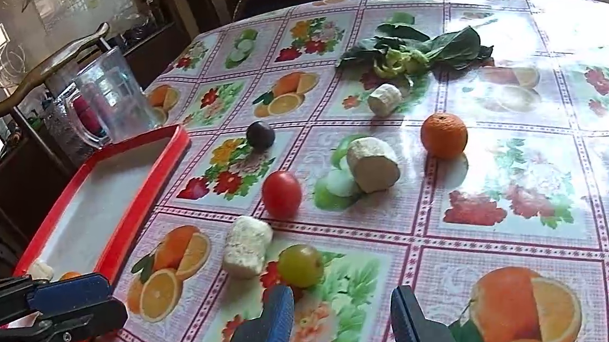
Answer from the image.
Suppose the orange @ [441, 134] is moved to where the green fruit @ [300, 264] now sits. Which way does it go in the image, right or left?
left
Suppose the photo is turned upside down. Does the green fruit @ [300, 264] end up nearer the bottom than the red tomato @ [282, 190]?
no
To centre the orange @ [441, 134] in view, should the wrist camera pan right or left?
right
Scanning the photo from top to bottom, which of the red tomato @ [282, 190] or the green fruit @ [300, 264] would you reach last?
the green fruit
